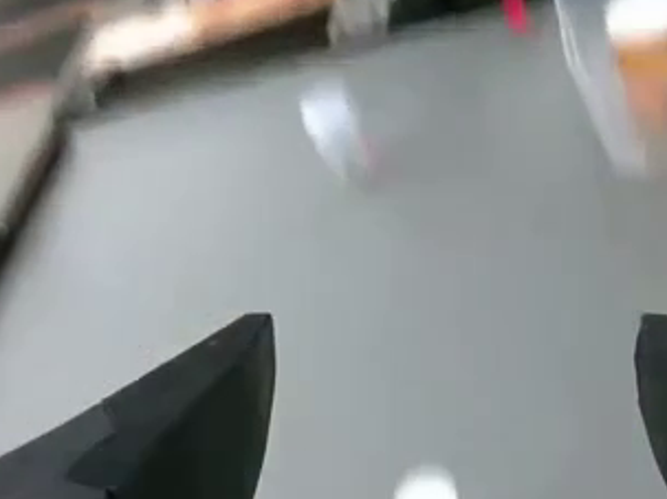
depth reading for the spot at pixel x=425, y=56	53.7 cm
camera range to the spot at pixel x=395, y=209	46.0 cm
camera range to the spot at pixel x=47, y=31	302.1 cm
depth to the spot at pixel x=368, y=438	38.0 cm
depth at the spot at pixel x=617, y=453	32.0 cm
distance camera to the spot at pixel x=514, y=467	33.8 cm
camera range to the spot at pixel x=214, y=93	63.6 cm
